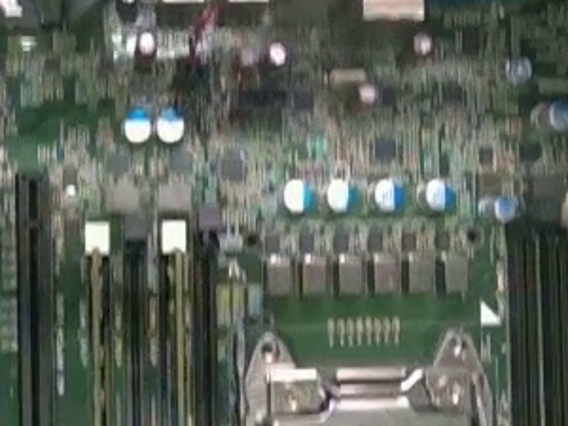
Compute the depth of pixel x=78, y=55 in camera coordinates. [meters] Around 0.214 meters.
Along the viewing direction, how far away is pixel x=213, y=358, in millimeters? It's roughly 217 millimeters from the lens.
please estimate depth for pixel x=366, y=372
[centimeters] Approximately 22.5 centimeters.
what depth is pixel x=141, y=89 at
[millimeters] 217 millimeters, roughly.
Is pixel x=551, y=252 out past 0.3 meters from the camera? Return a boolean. false
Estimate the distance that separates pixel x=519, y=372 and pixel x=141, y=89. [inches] That's roughly 5.5 inches.
